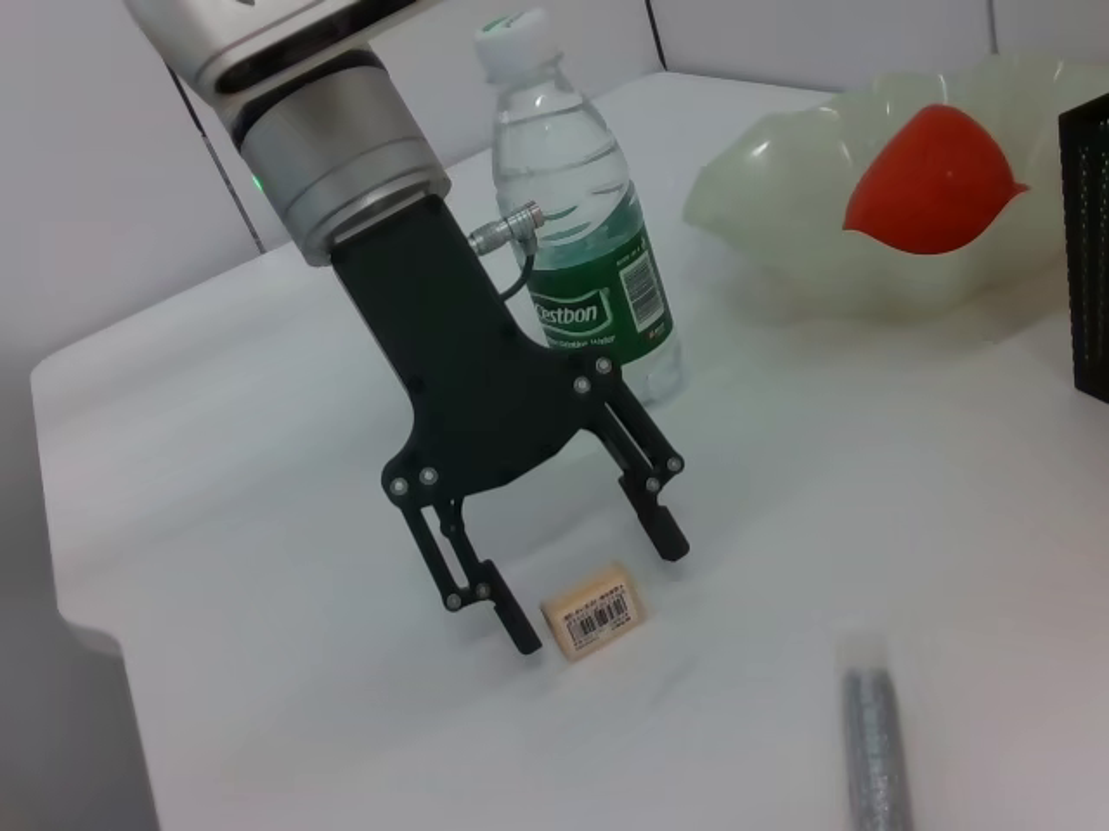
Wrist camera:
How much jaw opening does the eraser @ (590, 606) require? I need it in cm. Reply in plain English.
Measured across, the eraser @ (590, 606) comes to 3.2cm.

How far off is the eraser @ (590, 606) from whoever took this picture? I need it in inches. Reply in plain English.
The eraser @ (590, 606) is at a depth of 14.2in.

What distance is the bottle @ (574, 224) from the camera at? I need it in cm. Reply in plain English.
Looking through the camera, the bottle @ (574, 224) is about 44.3cm away.

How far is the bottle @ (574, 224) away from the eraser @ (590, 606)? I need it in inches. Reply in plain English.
The bottle @ (574, 224) and the eraser @ (590, 606) sit about 6.7in from each other.

